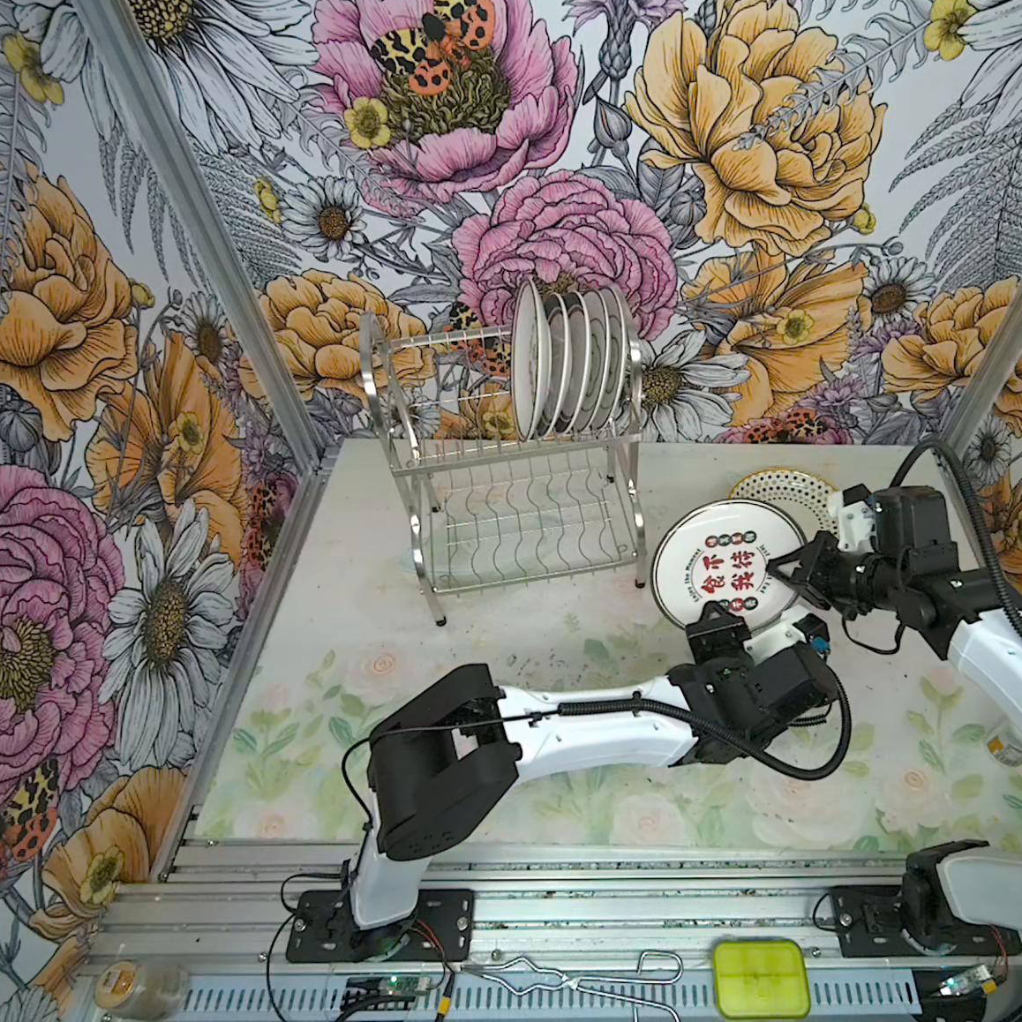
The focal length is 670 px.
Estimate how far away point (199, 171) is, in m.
0.888
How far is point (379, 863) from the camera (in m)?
0.548
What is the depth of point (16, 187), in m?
0.644
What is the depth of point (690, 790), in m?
0.852
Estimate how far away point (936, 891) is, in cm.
66.2
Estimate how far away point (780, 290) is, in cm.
103.9
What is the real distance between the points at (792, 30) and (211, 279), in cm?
83.3
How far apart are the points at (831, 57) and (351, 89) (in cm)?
58.4
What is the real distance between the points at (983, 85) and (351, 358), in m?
0.979
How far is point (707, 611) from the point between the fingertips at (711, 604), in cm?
2.0
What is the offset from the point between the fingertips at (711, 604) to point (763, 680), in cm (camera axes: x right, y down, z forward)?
1.6, 4.2, -20.4
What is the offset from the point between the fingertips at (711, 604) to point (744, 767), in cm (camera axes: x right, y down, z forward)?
5.1, 21.9, 5.1
